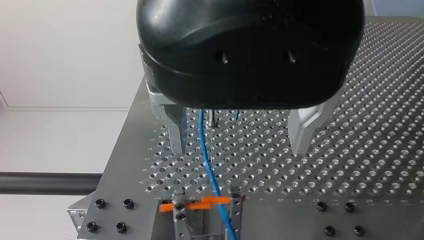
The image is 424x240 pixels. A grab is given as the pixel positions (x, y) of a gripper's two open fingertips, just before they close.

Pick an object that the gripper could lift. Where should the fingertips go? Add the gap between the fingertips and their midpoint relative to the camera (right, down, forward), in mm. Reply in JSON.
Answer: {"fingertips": [[197, 174], [219, 171]], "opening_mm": 26, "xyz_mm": [-7, 56, 368]}

